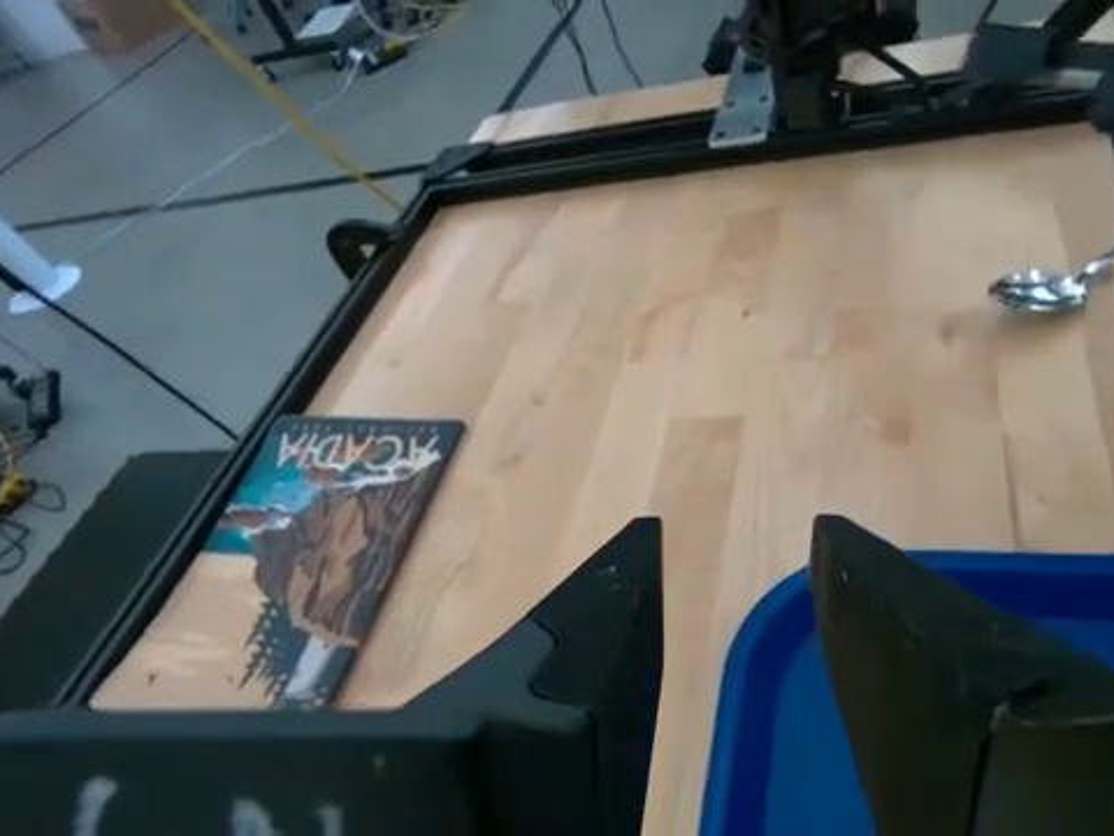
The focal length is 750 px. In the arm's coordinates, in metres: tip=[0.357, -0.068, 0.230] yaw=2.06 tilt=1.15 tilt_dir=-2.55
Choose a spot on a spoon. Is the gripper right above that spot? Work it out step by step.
Spoon: at (1052, 286)
Where the gripper would land: below the image
Offset right in the image ≈ 0.172 m
Offset up in the image ≈ 0.307 m
Image right, in the arm's axes = (cos(yaw), sin(yaw)) = (cos(2.06), sin(2.06)) = (-0.470, 0.883)
Image up, in the arm's axes = (-sin(yaw), cos(yaw)) = (-0.883, -0.470)
Move = offset right * image right + offset up * image up = 0.172 * (-0.470, 0.883) + 0.307 * (-0.883, -0.470) = (-0.352, 0.008) m
Goal = tip + move = (0.357, -0.068) + (-0.352, 0.008) = (0.005, -0.060) m
Distance to move = sqrt((-0.352)^2 + 0.008^2) = 0.352 m
Lined up (within 0.02 m)? 0.352 >= 0.02, so no
